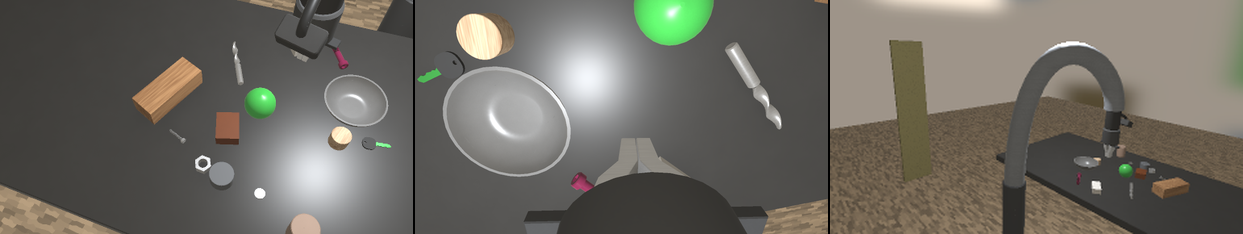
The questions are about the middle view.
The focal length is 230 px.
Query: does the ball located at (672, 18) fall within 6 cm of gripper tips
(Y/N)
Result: N.
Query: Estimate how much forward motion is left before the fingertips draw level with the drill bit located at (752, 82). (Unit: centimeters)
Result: 8.6 cm.
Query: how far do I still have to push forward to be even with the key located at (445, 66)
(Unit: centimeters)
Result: 9.2 cm.
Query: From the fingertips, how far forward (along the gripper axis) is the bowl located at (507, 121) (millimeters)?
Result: 92 mm.
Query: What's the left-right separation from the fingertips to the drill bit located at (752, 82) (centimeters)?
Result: 11.5 cm right.
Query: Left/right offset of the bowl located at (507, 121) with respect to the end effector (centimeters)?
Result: 12.3 cm left.
